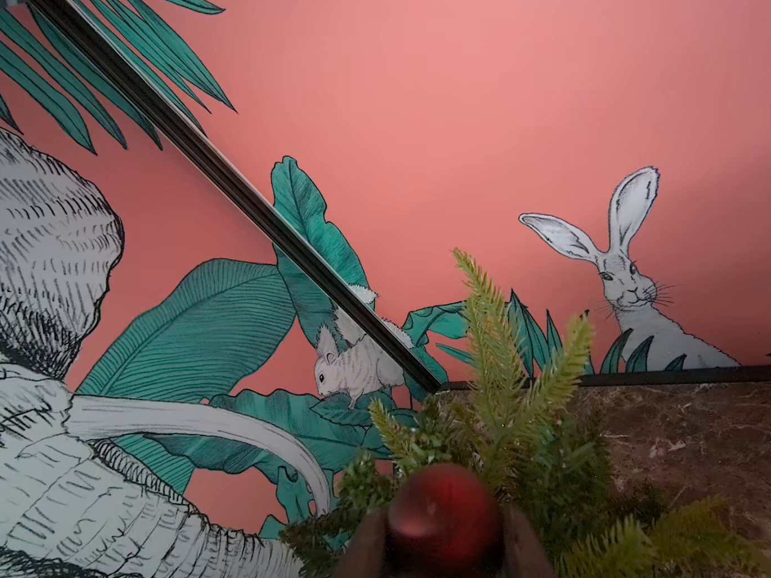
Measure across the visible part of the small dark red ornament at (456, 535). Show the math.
Real span ≈ 2.5 cm
Opposite edges: (388, 535), (502, 535)
Span in pixels = 502 − 388 = 114 px
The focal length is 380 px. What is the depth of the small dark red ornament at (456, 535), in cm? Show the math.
Depth = focal length × real span ÷ span in pixels = 380 × 2.5 ÷ 114 = 8.3 cm
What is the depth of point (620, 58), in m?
0.326
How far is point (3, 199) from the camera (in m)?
0.503
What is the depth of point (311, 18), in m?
0.431
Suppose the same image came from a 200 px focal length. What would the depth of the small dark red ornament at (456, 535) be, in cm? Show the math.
Depth = focal length × real span ÷ span in pixels = 200 × 2.5 ÷ 114 = 4.4 cm
